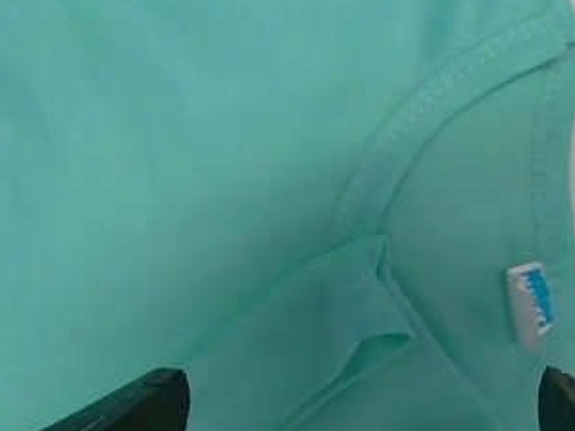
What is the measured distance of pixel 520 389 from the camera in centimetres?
25.7

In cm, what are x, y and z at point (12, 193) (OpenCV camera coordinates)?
(-8.4, -0.6, 25.0)

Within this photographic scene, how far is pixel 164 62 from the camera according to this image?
244mm

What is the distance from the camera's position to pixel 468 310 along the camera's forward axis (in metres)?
0.254

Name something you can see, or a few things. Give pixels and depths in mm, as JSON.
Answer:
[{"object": "collar", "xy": [450, 95], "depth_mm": 244}]

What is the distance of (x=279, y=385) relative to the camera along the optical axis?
0.841 ft

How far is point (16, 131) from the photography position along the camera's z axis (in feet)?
0.811

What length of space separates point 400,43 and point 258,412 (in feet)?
0.430

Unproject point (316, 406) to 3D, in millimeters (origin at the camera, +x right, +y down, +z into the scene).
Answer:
(10, 66, 257)

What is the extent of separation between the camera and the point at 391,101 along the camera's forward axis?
24.5 centimetres

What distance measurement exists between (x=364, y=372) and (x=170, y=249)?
7.7 cm

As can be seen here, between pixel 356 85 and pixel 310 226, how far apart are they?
4.7 cm

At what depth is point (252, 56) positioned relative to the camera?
0.244 metres

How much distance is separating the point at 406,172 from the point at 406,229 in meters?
0.019

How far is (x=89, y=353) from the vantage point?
256 mm
